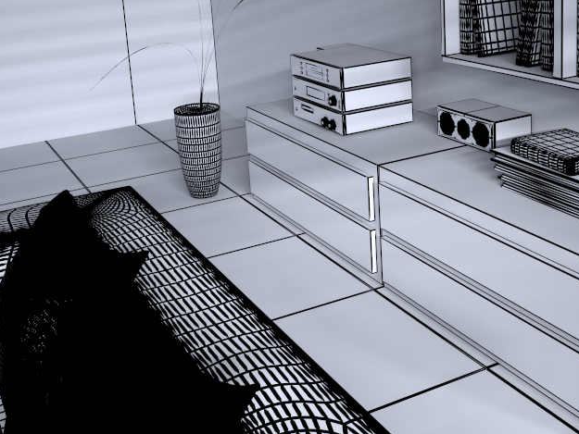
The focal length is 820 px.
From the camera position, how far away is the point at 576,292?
2.06 meters

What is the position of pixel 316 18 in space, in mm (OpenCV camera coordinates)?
(139, -1024, 4127)

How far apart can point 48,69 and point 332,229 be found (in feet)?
8.84

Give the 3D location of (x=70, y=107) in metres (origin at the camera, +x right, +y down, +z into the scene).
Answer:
(-1.40, -0.70, 5.21)

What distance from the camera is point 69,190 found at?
13.9 ft

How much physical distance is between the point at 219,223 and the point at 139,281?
1.82 meters

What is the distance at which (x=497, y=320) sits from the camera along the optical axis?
7.80 feet

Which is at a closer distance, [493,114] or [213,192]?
[493,114]

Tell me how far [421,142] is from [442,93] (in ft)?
1.21

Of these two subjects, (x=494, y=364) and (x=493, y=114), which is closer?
(x=494, y=364)

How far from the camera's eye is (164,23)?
5.31 metres

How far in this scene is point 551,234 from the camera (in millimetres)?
2176

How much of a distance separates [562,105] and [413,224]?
0.66m

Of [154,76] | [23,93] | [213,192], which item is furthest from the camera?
[154,76]

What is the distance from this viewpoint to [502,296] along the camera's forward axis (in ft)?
7.65

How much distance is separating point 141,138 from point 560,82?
3.27 meters

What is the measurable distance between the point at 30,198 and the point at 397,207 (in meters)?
2.19

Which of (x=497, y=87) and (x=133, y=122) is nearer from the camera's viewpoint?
(x=497, y=87)

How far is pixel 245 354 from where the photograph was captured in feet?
4.93

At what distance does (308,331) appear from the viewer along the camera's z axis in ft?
8.91

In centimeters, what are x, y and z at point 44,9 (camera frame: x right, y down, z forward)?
(-153, -128, 494)

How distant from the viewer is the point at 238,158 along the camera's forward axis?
4.56 m

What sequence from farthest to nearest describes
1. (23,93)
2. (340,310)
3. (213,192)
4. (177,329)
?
1. (23,93)
2. (213,192)
3. (340,310)
4. (177,329)
